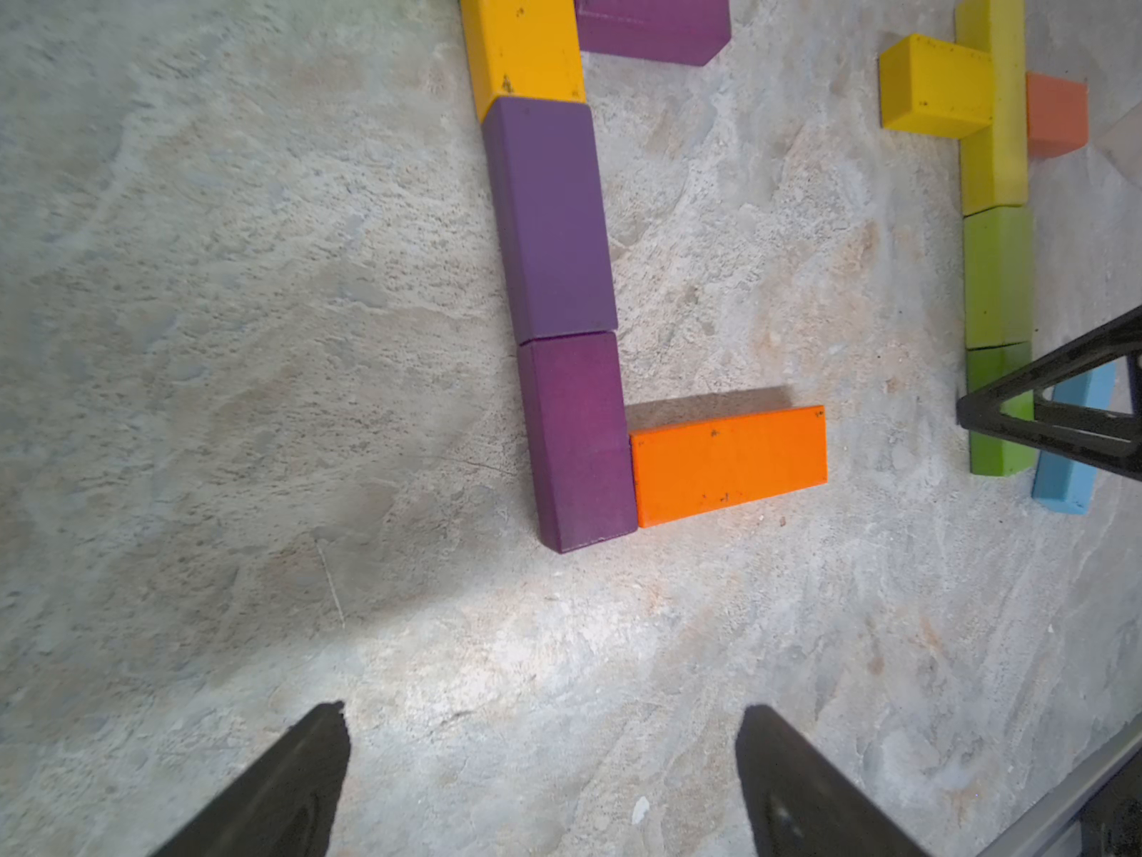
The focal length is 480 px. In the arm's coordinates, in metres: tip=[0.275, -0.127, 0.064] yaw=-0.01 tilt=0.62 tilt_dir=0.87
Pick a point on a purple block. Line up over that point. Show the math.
Purple block: at (567, 370)
Going straight down, the gripper lands at: (474, 630)
Offset right in the image ≈ 0.022 m
Offset up in the image ≈ 0.071 m
Image right, in the arm's axes = (cos(yaw), sin(yaw)) = (cos(-0.01), sin(-0.01)) = (1.000, -0.010)
Image up, in the arm's axes = (-sin(yaw), cos(yaw)) = (0.010, 1.000)
Move = offset right × image right + offset up × image up = 0.022 × (1.000, -0.010) + 0.071 × (0.010, 1.000) = (0.023, 0.071) m
Goal = tip + move = (0.275, -0.127) + (0.023, 0.071) = (0.298, -0.056) m
Length of the move = √(0.023² + 0.071²) = 0.075 m
Lined up to begin with (within 0.02 m)? 0.075 ≥ 0.02, so no
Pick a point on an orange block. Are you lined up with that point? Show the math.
Orange block: at (705, 465)
Going straight down, the gripper lands at: (474, 630)
Offset right in the image ≈ 0.074 m
Offset up in the image ≈ 0.045 m
Image right, in the arm's axes = (cos(yaw), sin(yaw)) = (cos(-0.01), sin(-0.01)) = (1.000, -0.010)
Image up, in the arm's axes = (-sin(yaw), cos(yaw)) = (0.010, 1.000)
Move = offset right × image right + offset up × image up = 0.074 × (1.000, -0.010) + 0.045 × (0.010, 1.000) = (0.074, 0.044) m
Goal = tip + move = (0.275, -0.127) + (0.074, 0.044) = (0.349, -0.083) m
Length of the move = √(0.074² + 0.044²) = 0.086 m
Lined up (within 0.02 m)? 0.086 ≥ 0.02, so no
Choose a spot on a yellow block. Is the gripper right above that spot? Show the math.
Yellow block: at (519, 33)
Going straight down, the gripper lands at: (474, 630)
Offset right in the image ≈ 0.006 m
Offset up in the image ≈ 0.152 m
Image right, in the arm's axes = (cos(yaw), sin(yaw)) = (cos(-0.01), sin(-0.01)) = (1.000, -0.010)
Image up, in the arm's axes = (-sin(yaw), cos(yaw)) = (0.010, 1.000)
Move = offset right × image right + offset up × image up = 0.006 × (1.000, -0.010) + 0.152 × (0.010, 1.000) = (0.008, 0.152) m
Goal = tip + move = (0.275, -0.127) + (0.008, 0.152) = (0.283, 0.025) m
Length of the move = √(0.008² + 0.152²) = 0.152 m
Lined up (within 0.02 m)? 0.152 ≥ 0.02, so no
